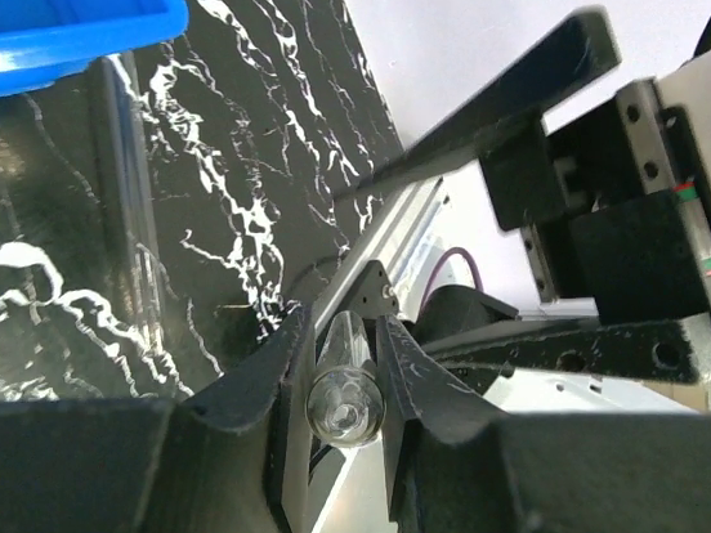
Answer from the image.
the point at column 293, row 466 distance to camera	76 mm
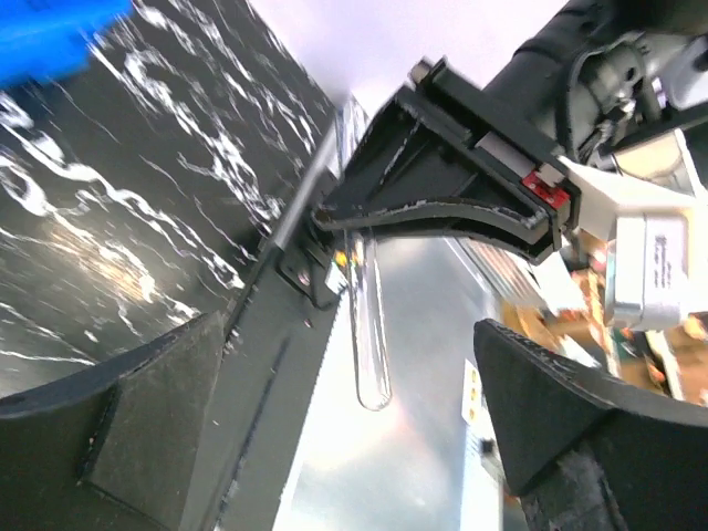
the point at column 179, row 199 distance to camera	420 mm
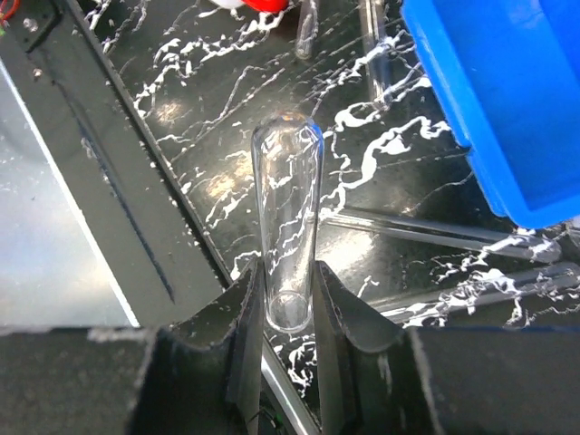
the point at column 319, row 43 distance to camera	318 mm
